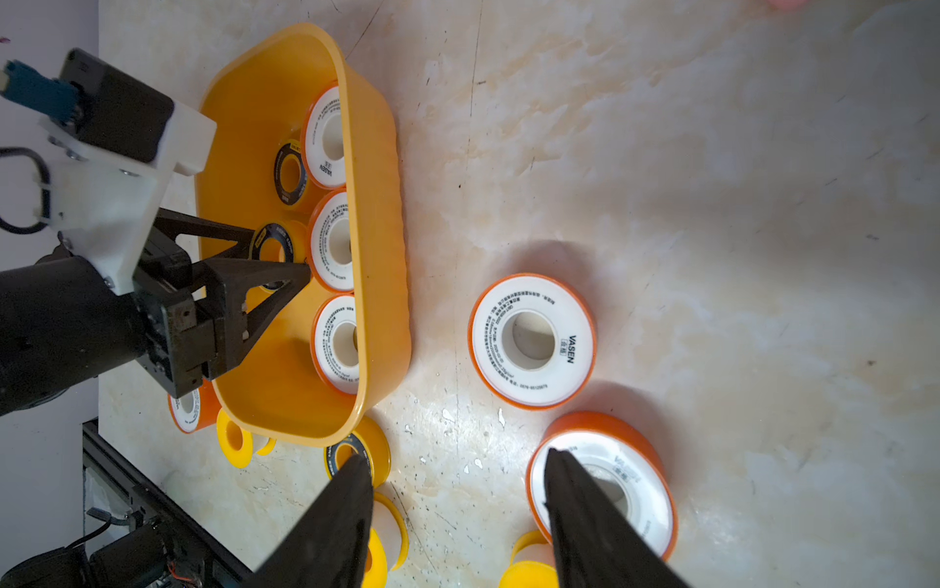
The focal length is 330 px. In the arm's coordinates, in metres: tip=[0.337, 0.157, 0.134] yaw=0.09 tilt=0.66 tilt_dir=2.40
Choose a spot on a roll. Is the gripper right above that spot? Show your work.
Roll: at (530, 331)
Spot straight below the gripper: (543, 383)
Error right in the image ≈ -0.013 m
Error up in the image ≈ 0.023 m
Image right, in the arm's axes = (cos(yaw), sin(yaw)) = (cos(0.09), sin(0.09)) = (0.996, 0.090)
Image up, in the arm's axes = (-sin(yaw), cos(yaw)) = (-0.090, 0.996)
Move = error right × image right + error up × image up = -0.013 × (0.996, 0.090) + 0.023 × (-0.090, 0.996) = (-0.015, 0.022) m
Goal = tip + move = (0.337, 0.157) + (-0.015, 0.022) = (0.322, 0.179) m
Length of the move = √((-0.015)² + 0.022²) = 0.027 m
Lined up (within 0.02 m)? 0.027 ≥ 0.02, so no
